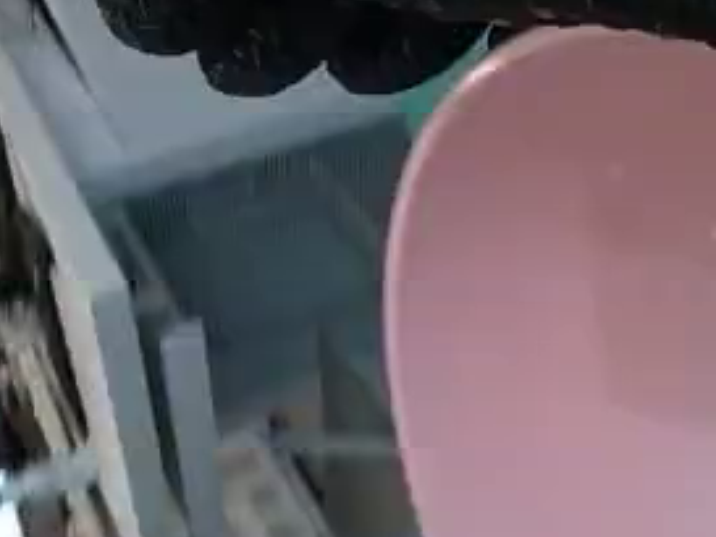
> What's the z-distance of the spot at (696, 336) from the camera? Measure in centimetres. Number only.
19.7
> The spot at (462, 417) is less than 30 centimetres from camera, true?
yes
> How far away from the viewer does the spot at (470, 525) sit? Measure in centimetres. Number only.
21.8
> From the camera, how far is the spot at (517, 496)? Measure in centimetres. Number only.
21.5
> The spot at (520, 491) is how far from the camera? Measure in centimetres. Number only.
21.5
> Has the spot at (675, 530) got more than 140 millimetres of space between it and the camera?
yes
